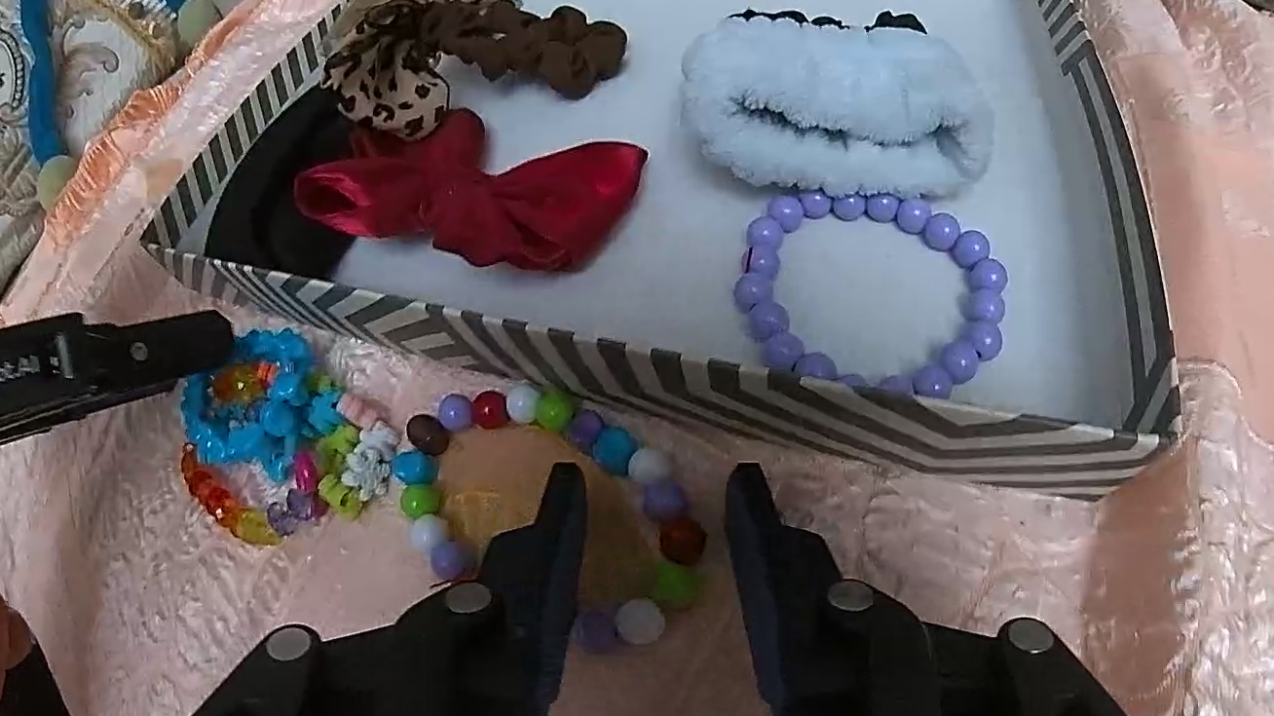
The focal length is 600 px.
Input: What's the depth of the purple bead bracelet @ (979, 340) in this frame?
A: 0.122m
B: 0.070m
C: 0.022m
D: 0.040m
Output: A
